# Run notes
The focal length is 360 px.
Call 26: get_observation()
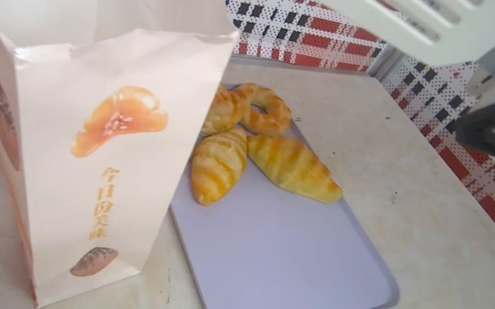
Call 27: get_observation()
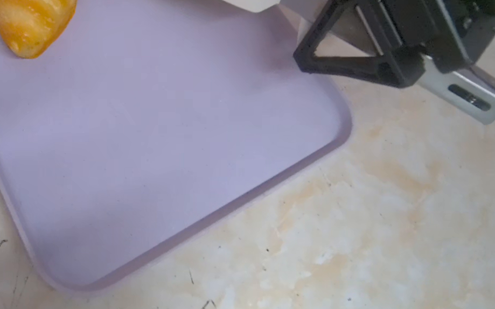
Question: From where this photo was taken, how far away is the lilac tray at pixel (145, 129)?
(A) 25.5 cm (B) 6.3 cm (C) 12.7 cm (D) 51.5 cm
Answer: A

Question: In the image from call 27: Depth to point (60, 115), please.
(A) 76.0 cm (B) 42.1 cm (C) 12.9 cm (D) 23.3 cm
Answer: D

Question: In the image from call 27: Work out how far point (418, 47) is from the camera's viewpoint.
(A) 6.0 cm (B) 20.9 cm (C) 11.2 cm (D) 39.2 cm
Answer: B

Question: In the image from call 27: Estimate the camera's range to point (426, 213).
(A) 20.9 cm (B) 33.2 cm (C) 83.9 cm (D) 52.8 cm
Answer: B

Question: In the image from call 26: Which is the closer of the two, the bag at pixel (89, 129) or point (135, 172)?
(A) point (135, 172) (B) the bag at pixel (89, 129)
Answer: B

